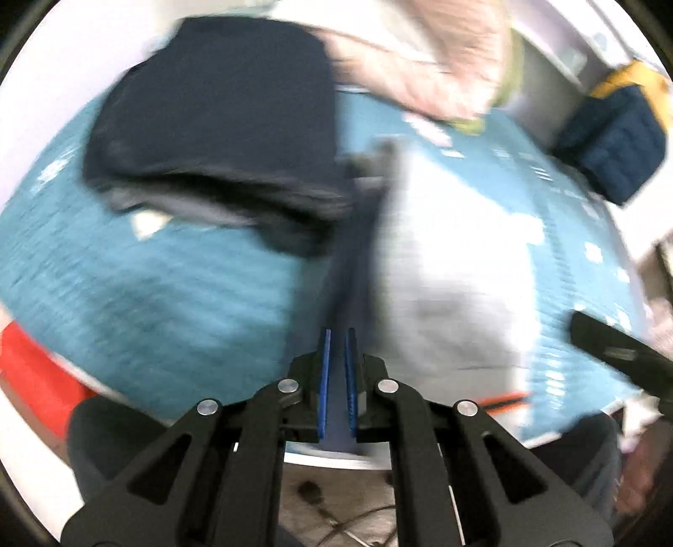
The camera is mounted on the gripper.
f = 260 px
For this image, determine the depth of the spot at pixel (237,158). Reply in plain English.
Answer: The spot at pixel (237,158) appears at a camera distance of 158 millimetres.
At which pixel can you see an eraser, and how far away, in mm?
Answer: The camera can't see the eraser from here.
At what distance from the camera does the spot at pixel (200,118) appear? Reply in plain English.
Answer: From the lens, the spot at pixel (200,118) is about 156 millimetres away.
Find a navy garment. Give the pixel, then the depth in mm.
Answer: (218,118), 160 millimetres
